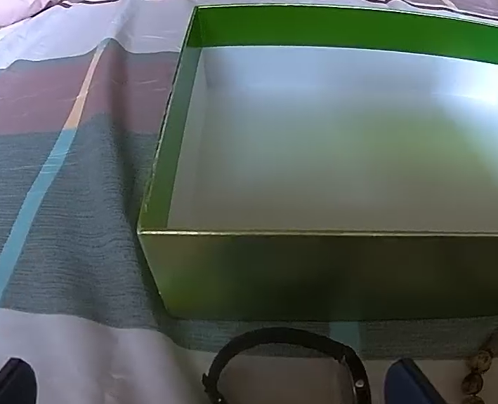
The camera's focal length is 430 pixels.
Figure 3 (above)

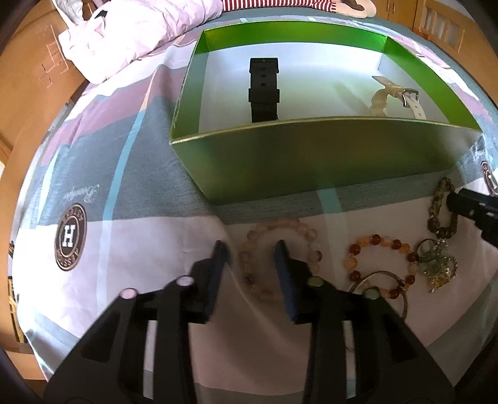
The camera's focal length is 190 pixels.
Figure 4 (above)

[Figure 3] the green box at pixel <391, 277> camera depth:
17.0 cm
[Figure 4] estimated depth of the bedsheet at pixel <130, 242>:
13.3 cm
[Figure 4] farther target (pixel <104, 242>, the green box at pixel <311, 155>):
Pixel <104, 242>
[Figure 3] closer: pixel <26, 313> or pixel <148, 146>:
Pixel <26, 313>
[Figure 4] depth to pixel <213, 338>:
9.8 cm
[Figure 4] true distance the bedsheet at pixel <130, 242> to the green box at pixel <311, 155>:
14.8 cm
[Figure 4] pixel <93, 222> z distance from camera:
14.6 cm
